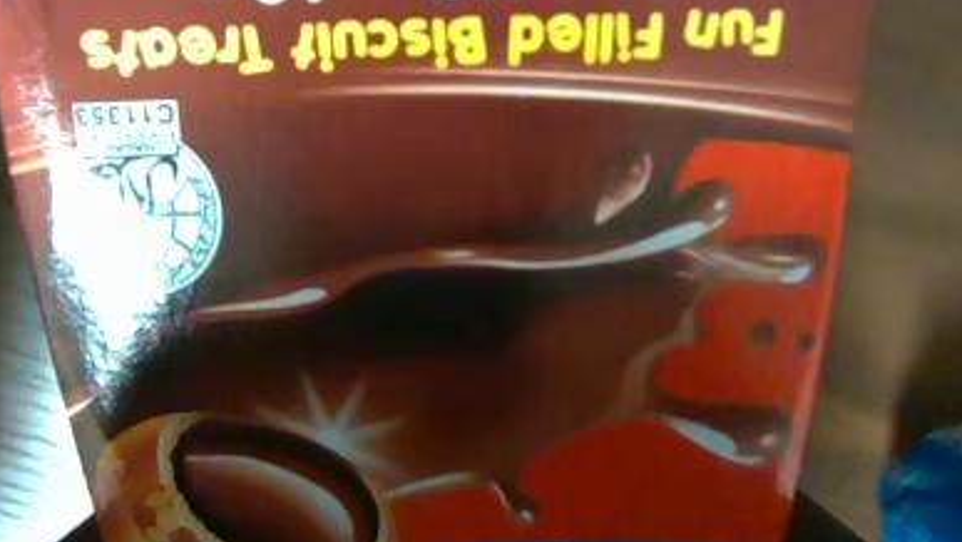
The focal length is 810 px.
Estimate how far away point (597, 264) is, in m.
0.06
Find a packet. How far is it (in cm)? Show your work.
Position in the image: (431, 130)
Edge pixels: (38, 274), (833, 263)
Size in the image = sqrt((833 - 38)^2 + (274 - 263)^2) = 795 px
Physical size: about 5.6 cm
Depth = focal length * physical size / size in the image = 810 * 5.6 / 795 = 5.7 cm
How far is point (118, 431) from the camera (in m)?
0.06
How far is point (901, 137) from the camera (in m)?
0.14
